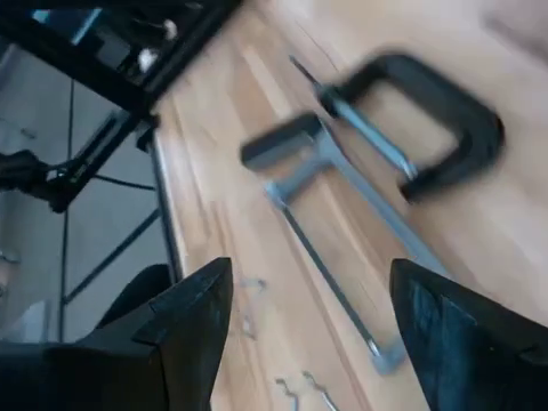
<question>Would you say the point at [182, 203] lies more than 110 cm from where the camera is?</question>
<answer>no</answer>
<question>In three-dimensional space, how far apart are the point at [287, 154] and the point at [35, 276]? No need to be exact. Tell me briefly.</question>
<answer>Looks like 321 cm.</answer>
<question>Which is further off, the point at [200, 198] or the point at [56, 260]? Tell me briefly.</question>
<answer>The point at [56, 260], I'd say.</answer>
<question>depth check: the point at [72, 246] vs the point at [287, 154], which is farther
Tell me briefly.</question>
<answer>The point at [72, 246].</answer>
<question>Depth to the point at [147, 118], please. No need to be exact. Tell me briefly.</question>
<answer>I'd say 60 cm.</answer>
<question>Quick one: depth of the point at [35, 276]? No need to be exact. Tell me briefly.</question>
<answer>Maybe 290 cm.</answer>
